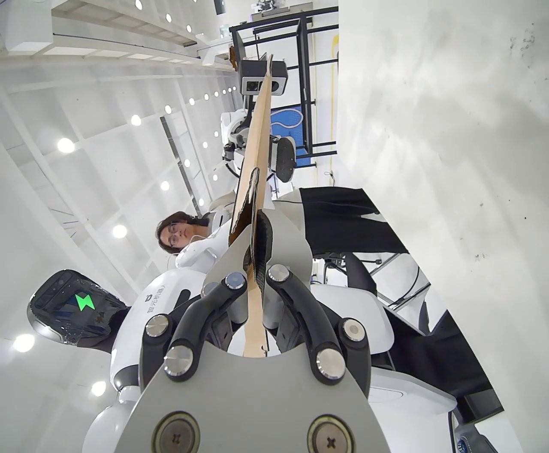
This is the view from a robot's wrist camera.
shallower of the point at (224,330) and the point at (444,106) - the point at (224,330)
estimated 3D distance, the point at (161,300) to the point at (69,339) - 262 mm
the point at (121,65) camera distance - 3573 mm
the point at (69,339) camera distance - 455 mm
range the point at (224,330) to the point at (444,106) - 319 mm
the point at (112,80) compared to the point at (161,300), nearer - the point at (161,300)
